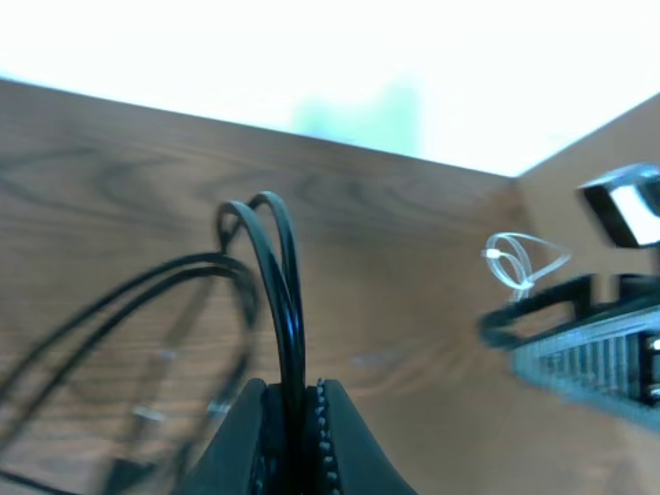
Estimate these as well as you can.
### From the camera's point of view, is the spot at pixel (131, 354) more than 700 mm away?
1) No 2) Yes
1

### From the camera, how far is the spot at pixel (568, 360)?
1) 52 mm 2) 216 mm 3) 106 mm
2

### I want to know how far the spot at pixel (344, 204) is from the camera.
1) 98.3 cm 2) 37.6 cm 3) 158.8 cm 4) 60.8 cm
4

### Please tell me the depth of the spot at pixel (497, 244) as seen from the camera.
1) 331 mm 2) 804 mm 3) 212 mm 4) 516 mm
2

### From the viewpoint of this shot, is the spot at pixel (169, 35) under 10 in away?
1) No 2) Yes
1

